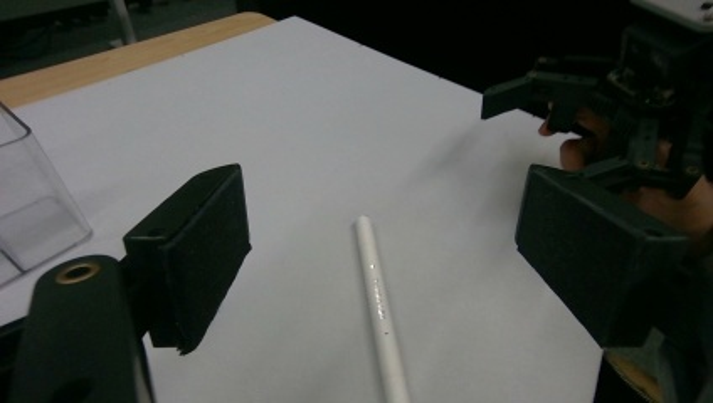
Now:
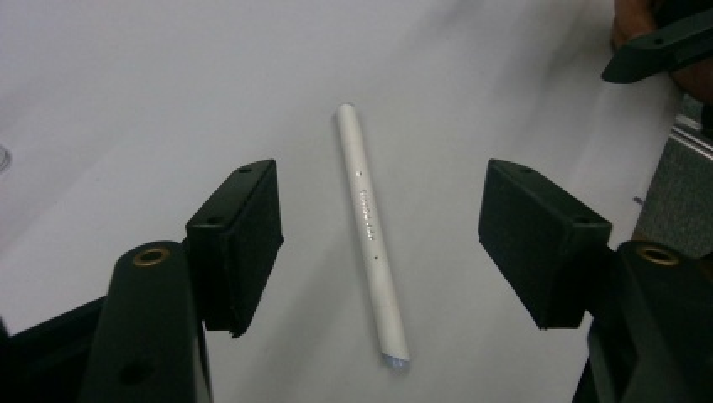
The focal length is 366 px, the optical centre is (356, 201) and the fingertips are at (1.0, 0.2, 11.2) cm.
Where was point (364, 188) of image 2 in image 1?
[376, 278]
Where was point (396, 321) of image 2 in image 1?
[403, 391]
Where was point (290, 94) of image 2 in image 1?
[317, 207]
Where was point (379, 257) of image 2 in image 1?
[389, 333]
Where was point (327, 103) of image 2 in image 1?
[346, 216]
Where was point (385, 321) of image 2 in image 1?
[393, 391]
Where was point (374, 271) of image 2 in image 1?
[384, 344]
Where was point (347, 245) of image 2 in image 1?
[360, 325]
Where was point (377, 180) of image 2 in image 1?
[387, 274]
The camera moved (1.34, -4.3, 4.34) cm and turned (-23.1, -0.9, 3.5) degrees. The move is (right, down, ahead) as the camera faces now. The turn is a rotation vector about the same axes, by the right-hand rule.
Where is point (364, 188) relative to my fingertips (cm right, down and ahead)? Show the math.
Same point in image 1: (376, 278)
Lens distortion: small
With the camera's turn undone = (376, 278) rotated by (23.1, 0.9, -3.5) degrees = (382, 127)
Shift in y = 127 − 188 = -61 px
Pixels from centre = 127 − 201 = -74 px
Depth = (focal length × move down − pixels from centre × move ahead) ÷ shift = (366 × (-4.3) − (-74) × 4.34) ÷ (-61) = (-1573.8 − (-321.16)) ÷ (-61) = -1252.64 ÷ (-61) = 20.5 cm
Right of the camera = (x − centre x) × depth ÷ focal length = (364 − 356) × 20.5 ÷ 366 = 0.4 cm
Down from the camera = (y − centre y) × depth ÷ focal length = (188 − 201) × 20.5 ÷ 366 = -0.7 cm
Offset = (right, down, depth) − fingertips = (0.4, -0.7, 20.5) − (1.0, 0.2, 11.2) = (-0.6, -0.9, 9.3) cm
Between the fingers? no
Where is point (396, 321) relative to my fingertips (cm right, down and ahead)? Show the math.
Same point in image 1: (403, 391)
Lens distortion: small
With the camera's turn undone = (403, 391) rotated by (23.1, 0.9, -3.5) degrees = (410, 226)
Shift in y = 226 − 321 = -95 px
Pixels from centre = 226 − 201 = 25 px
Depth = (focal length × move down − pixels from centre × move ahead) ÷ shift = (366 × (-4.3) − 25 × 4.34) ÷ (-95) = (-1573.8 − 108.5) ÷ (-95) = -1682.3 ÷ (-95) = 17.7 cm
Right of the camera = (x − centre x) × depth ÷ focal length = (396 − 356) × 17.7 ÷ 366 = 1.9 cm
Down from the camera = (y − centre y) × depth ÷ focal length = (321 − 201) × 17.7 ÷ 366 = 5.8 cm
Offset = (right, down, depth) − fingertips = (1.9, 5.8, 17.7) − (1.0, 0.2, 11.2) = (0.9, 5.6, 6.5) cm
Between the fingers? no
